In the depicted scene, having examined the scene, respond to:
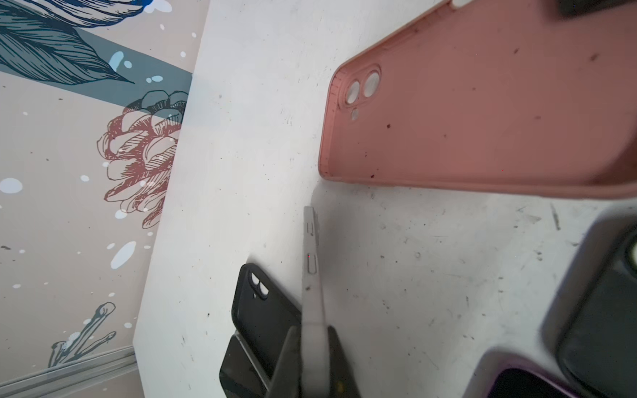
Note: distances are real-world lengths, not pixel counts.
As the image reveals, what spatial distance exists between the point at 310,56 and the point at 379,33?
0.07 m

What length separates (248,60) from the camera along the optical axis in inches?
12.04

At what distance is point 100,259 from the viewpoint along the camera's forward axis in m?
0.47

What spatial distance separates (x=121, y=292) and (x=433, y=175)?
65.9cm

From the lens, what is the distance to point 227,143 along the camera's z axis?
0.33m

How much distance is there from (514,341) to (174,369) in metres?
0.48

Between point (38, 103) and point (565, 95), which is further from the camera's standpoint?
point (38, 103)

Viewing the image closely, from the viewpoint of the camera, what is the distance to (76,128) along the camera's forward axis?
0.37 m

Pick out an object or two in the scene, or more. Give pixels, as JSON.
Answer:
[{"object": "grey phone", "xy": [311, 273]}]

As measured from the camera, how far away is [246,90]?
0.30m

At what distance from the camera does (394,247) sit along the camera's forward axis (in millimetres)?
169

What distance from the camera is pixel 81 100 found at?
360 mm

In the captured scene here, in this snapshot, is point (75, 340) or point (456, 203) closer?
point (456, 203)

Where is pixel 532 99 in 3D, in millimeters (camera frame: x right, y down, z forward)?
(80, -35, 93)

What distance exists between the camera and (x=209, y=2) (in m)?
0.41

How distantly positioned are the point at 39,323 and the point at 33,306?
0.136 feet

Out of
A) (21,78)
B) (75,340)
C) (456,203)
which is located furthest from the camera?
(75,340)

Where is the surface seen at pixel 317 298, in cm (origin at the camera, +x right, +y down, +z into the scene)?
(0.0, 3.4, 8.9)
